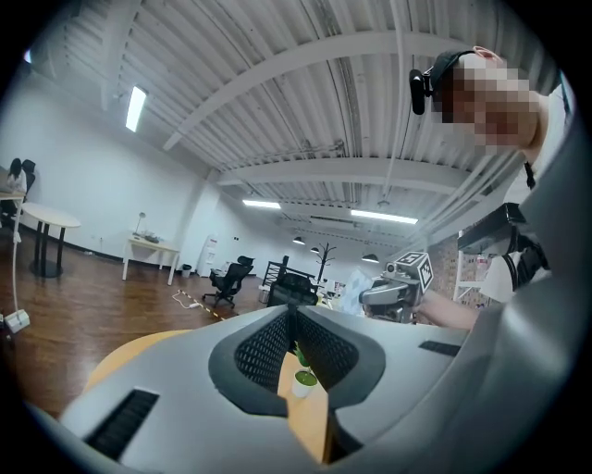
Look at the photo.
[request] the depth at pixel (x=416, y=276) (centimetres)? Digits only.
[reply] 22.2
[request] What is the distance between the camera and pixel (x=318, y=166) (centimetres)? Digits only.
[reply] 217.0
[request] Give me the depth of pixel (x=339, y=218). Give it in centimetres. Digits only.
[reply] 392.0
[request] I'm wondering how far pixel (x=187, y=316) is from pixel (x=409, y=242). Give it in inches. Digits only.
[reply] 243.0
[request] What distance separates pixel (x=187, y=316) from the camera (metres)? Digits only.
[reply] 1.614
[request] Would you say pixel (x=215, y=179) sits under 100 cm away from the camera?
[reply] no
